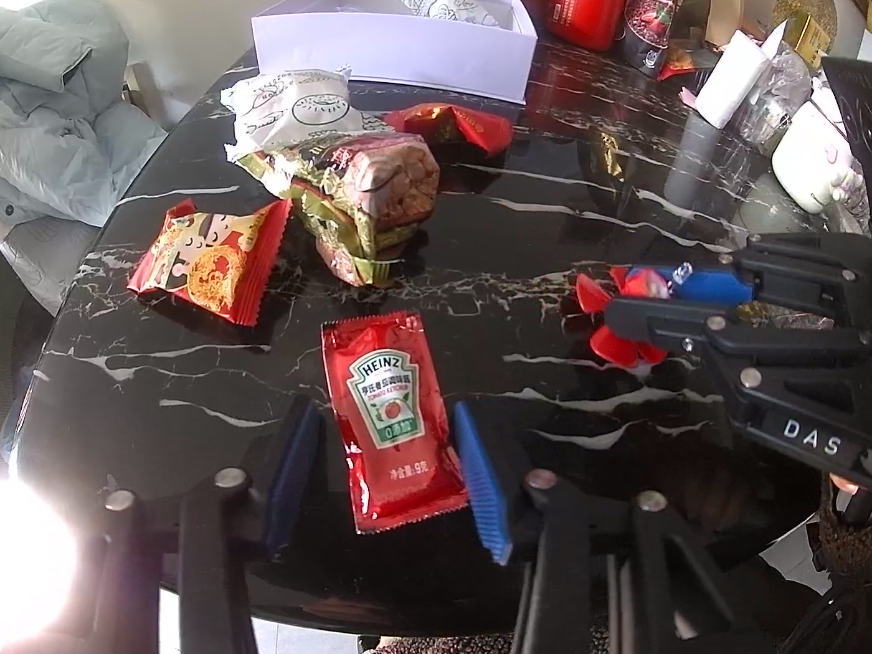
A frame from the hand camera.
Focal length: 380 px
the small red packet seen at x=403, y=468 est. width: 0.035 m.
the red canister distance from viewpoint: 0.348 m.
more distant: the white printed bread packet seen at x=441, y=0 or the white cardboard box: The white printed bread packet.
